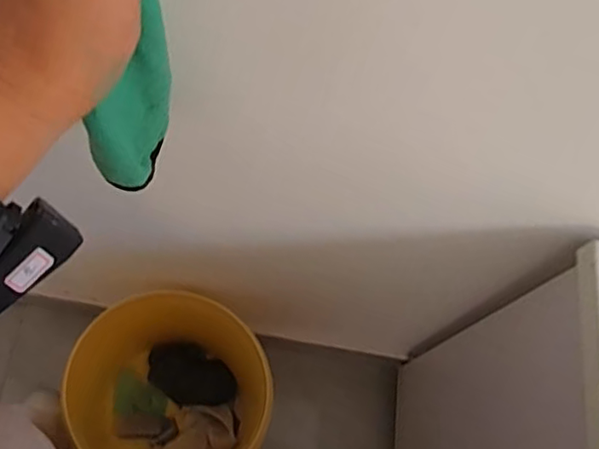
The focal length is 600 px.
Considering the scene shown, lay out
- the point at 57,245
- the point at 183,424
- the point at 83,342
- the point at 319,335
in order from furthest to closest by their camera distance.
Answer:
the point at 319,335 → the point at 183,424 → the point at 83,342 → the point at 57,245

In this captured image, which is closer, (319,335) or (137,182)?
(137,182)

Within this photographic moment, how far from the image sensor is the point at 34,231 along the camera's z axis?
0.277 metres

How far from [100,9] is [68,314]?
799mm

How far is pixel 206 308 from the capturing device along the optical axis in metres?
0.772

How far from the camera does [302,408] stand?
3.274 feet

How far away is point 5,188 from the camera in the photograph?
10.18 inches

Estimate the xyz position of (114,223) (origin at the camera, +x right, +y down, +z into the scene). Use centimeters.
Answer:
(-28.1, -0.2, 88.5)

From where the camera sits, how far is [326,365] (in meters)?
1.003

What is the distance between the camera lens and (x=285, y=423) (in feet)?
3.252

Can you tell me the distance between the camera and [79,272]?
90.0cm

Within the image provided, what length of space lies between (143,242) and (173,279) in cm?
8.5

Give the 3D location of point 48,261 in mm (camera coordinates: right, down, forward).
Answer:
(-126, 18, 289)

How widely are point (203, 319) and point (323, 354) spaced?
29.9 cm

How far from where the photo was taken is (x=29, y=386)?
36.00 inches

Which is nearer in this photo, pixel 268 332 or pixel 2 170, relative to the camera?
pixel 2 170

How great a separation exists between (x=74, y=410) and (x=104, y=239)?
0.895 feet

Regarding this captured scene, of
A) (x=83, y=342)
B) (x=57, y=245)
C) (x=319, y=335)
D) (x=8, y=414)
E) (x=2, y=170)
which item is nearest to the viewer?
(x=2, y=170)

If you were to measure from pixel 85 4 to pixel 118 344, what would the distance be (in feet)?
1.975

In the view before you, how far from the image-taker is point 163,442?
87.5 centimetres

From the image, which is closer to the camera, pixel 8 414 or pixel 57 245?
pixel 57 245

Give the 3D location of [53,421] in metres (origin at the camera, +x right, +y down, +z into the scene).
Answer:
(-0.303, 0.243, 0.696)
